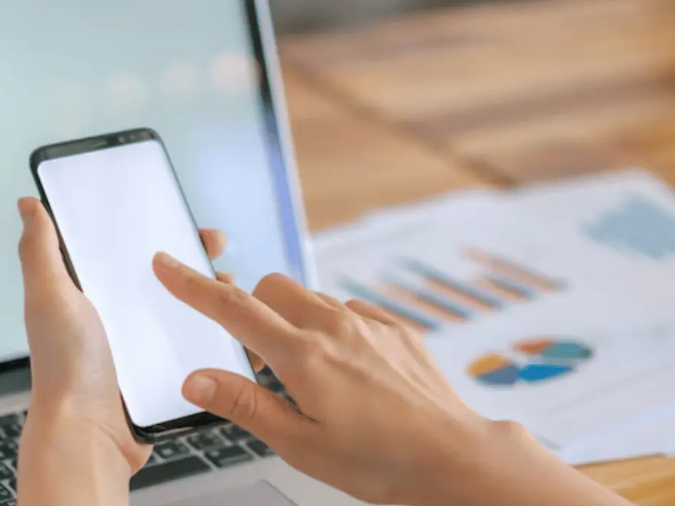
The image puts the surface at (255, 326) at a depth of 71.8 centimetres.
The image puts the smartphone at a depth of 77.5 centimetres.
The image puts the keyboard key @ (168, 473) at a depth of 81.3 centimetres.
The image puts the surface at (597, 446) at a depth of 85.6 centimetres.
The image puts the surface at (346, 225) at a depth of 110.5 centimetres.
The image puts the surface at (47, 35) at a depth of 87.6 centimetres.
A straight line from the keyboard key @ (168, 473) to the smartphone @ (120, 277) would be 10.5 centimetres long.
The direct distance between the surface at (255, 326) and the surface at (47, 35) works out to 24.2 centimetres.
